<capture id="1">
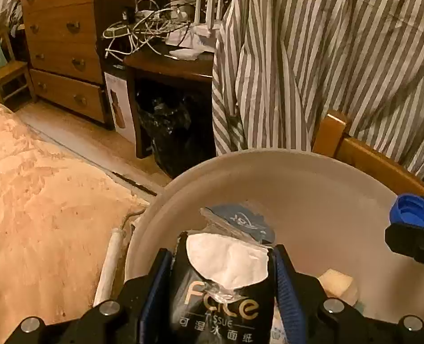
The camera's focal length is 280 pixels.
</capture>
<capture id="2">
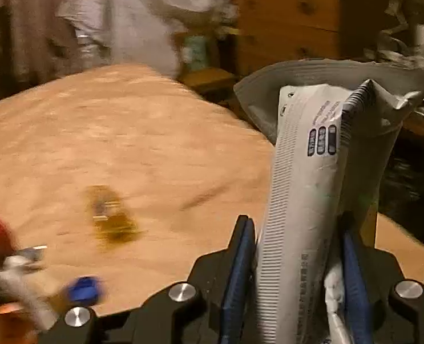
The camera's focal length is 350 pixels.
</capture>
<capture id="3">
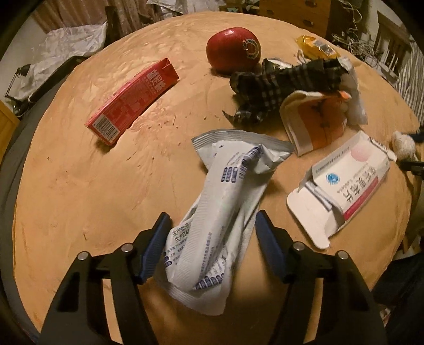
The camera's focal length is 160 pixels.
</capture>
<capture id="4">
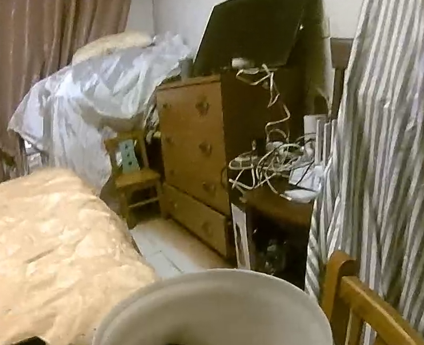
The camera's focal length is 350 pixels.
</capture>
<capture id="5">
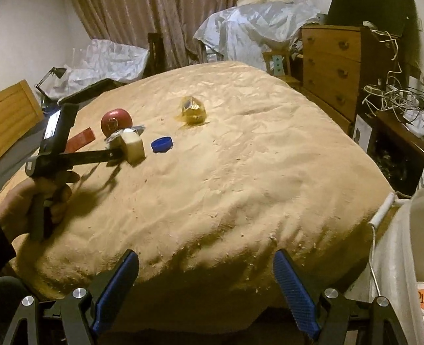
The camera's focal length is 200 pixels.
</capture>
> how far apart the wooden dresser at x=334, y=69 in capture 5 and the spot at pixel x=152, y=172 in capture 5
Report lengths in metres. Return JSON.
{"result_m": 1.316}
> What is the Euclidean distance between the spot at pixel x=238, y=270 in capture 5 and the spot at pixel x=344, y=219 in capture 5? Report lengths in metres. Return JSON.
{"result_m": 0.129}
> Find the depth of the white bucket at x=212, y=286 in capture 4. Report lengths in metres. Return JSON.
{"result_m": 0.415}
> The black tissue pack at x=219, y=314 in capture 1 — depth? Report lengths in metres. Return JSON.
{"result_m": 0.087}
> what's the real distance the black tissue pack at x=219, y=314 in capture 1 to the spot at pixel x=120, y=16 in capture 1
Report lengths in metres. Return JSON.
{"result_m": 1.121}
